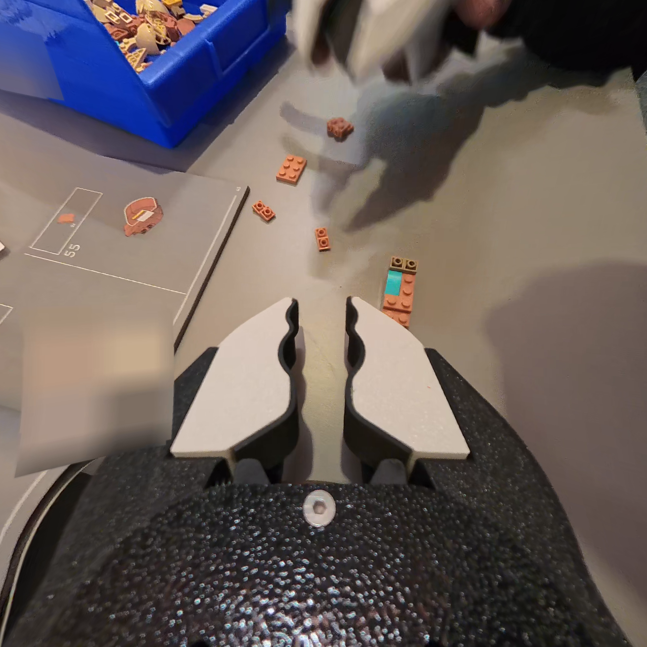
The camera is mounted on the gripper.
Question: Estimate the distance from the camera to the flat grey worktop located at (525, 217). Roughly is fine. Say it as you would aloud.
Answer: one hundred ninety-three millimetres

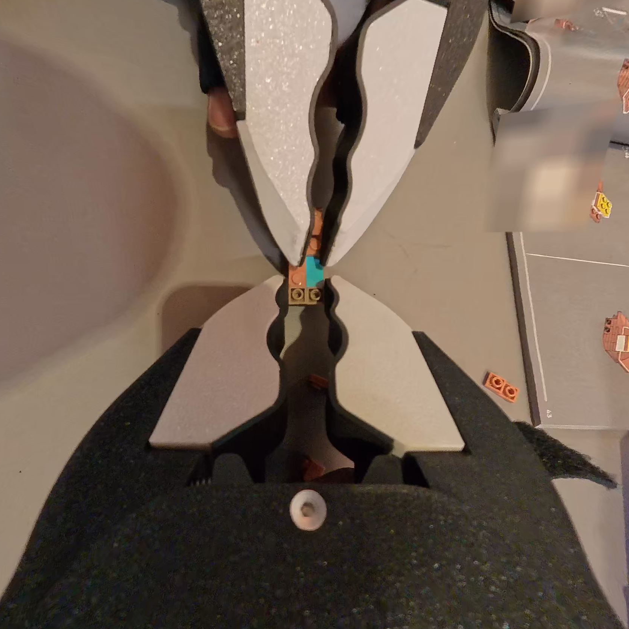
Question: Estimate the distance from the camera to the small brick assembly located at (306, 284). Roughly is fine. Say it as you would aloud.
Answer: one hundred thirty-six millimetres

